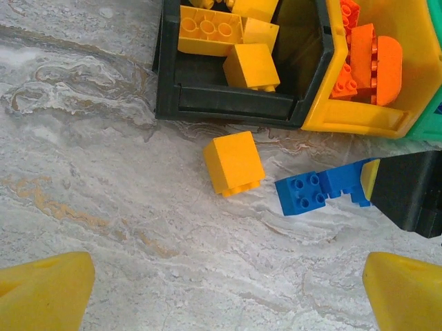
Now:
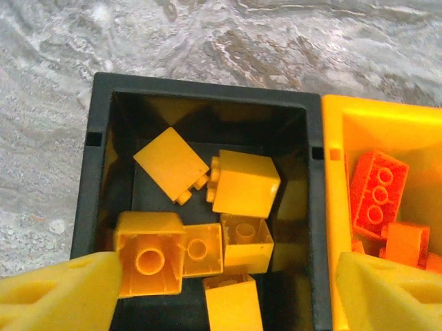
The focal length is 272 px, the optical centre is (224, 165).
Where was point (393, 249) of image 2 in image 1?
[356, 42]
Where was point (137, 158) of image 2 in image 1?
out of view
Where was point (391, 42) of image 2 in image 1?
out of view
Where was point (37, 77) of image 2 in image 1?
out of view
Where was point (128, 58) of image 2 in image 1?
out of view
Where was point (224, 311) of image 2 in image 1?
[249, 58]
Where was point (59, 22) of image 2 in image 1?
out of view
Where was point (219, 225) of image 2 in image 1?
[239, 15]
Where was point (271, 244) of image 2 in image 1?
[277, 25]
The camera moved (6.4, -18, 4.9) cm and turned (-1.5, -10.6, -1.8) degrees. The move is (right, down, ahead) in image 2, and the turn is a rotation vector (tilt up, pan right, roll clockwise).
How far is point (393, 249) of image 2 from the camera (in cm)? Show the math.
In image 1: (356, 42)
Lens distortion: small
With the camera's turn undone = (356, 42) rotated by (1.5, 10.6, 1.8) degrees = (432, 23)
Disparity in y = 23 - 249 = -226 px
Pixels from centre = 23 - 165 = -142 px
Depth = (focal length * move down - pixels from centre * move ahead) / disparity = (272 * (-18) - (-142) * 4.9) / (-226) = (-4896 - (-695.8)) / (-226) = -4200.2 / (-226) = 18.6 cm
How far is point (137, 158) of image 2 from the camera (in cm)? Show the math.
In image 1: out of view, so can't triangulate
Estimated depth ~ 17.1 cm
